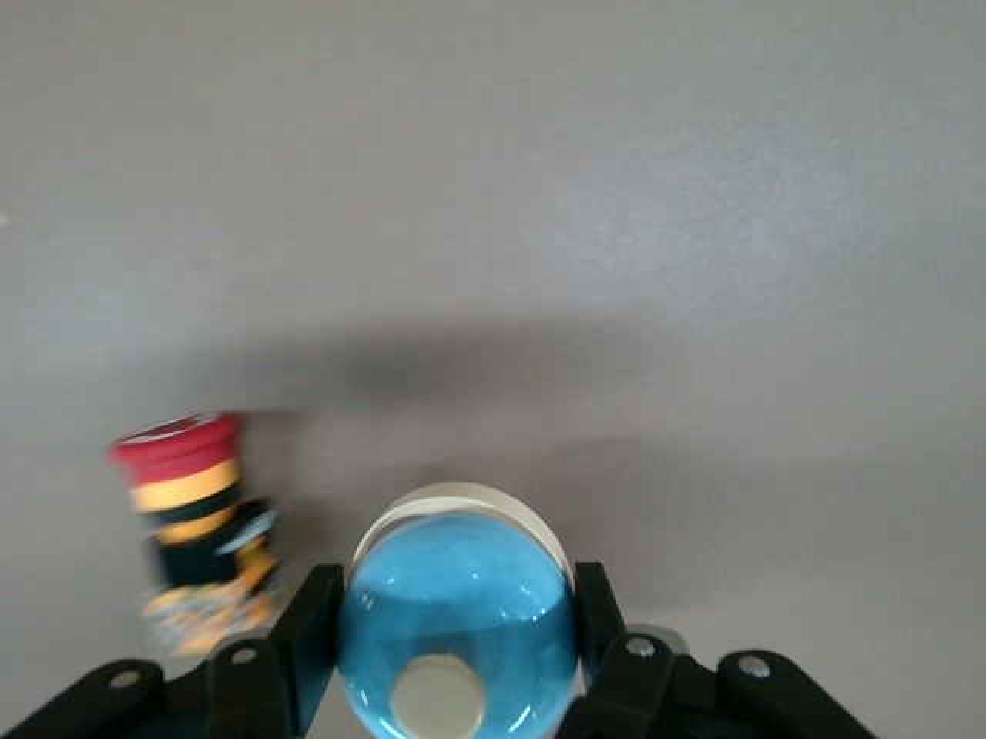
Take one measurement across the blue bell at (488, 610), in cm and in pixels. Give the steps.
Actual size ≈ 5.3 cm
Edges: (341, 610), (573, 610)
Apparent size = 573 - 341 = 232 px
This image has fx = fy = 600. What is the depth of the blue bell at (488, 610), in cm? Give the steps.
Distance from the camera = focal length × actual size / apparent size = 600 × 5.3 / 232 = 13.7 cm
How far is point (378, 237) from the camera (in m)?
0.207
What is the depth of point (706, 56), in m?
0.191
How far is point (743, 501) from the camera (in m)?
0.208
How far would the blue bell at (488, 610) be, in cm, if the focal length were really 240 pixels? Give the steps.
Distance from the camera = focal length × actual size / apparent size = 240 × 5.3 / 232 = 5.5 cm
